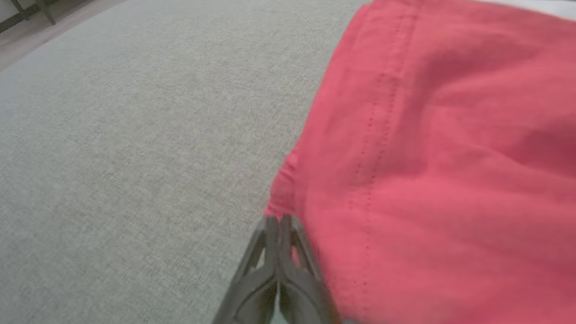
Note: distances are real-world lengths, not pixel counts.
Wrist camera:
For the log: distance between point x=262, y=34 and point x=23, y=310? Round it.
roughly 24 centimeters

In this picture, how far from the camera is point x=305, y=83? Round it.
It's roughly 21 centimeters from the lens.

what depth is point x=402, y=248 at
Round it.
Roughly 9 centimeters from the viewpoint.

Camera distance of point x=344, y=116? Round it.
12 centimeters.

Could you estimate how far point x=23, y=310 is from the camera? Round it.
It's about 14 centimeters away.

